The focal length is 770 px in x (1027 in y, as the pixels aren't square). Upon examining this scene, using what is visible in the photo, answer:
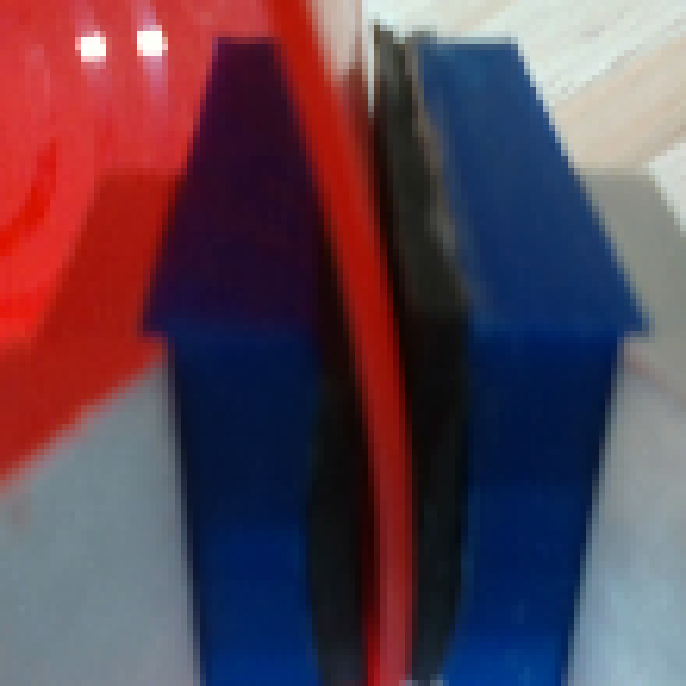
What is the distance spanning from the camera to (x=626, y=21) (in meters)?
0.288

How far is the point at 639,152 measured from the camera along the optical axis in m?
0.313

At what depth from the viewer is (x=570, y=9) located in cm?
28.0

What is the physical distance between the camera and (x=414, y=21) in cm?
26.7

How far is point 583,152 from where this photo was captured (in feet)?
1.005

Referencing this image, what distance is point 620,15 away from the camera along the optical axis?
0.286m

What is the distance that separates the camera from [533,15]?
0.278m

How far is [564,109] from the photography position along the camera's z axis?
296mm

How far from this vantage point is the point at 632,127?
0.307 m
